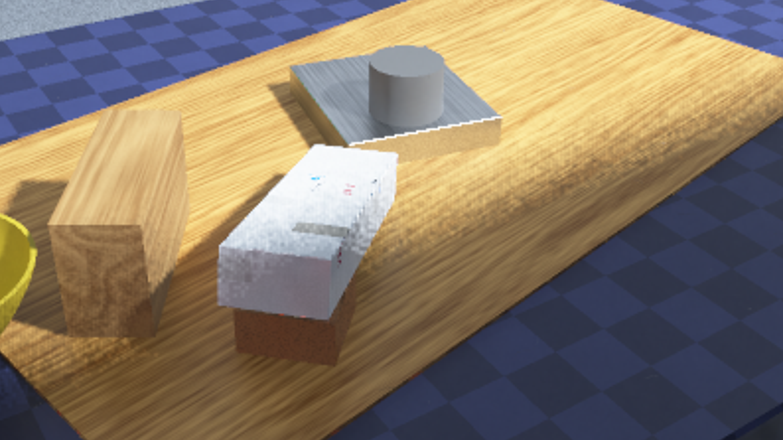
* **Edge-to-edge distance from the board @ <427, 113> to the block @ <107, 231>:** 8 centimeters
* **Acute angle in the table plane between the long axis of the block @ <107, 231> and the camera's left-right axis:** 89°
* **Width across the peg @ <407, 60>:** 4 centimeters
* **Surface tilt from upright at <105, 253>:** 0°
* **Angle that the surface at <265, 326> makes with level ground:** 89°
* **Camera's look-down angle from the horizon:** 34°
